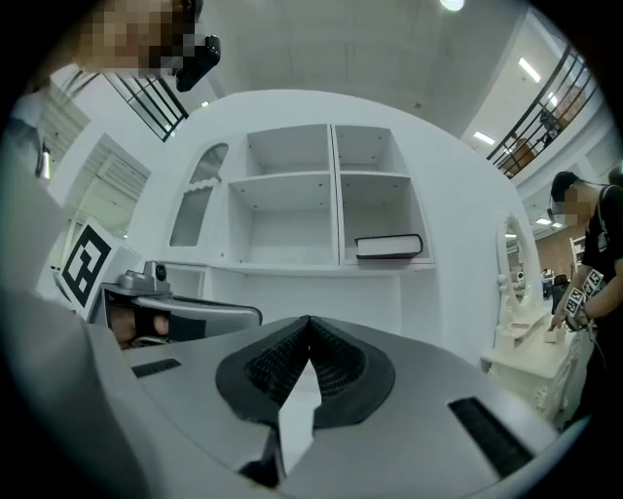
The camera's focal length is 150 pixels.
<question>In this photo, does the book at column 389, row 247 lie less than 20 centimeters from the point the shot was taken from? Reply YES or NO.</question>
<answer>NO.</answer>
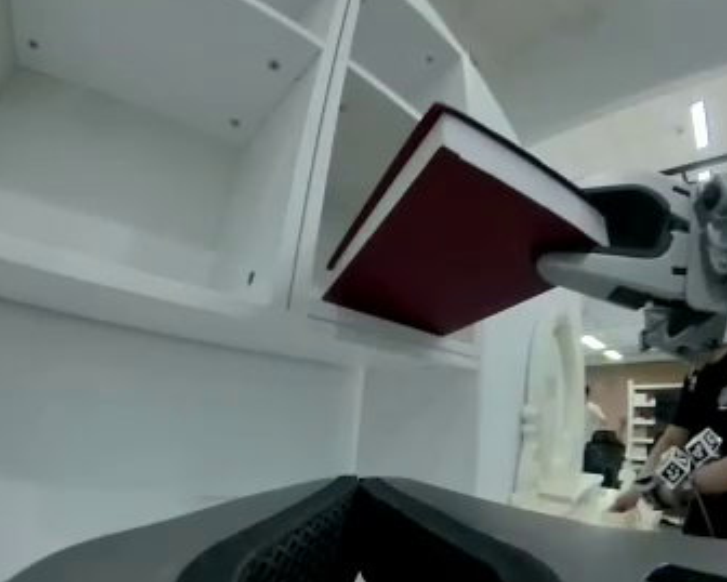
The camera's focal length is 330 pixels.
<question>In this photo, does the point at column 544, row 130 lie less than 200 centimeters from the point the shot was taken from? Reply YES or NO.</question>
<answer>NO.</answer>
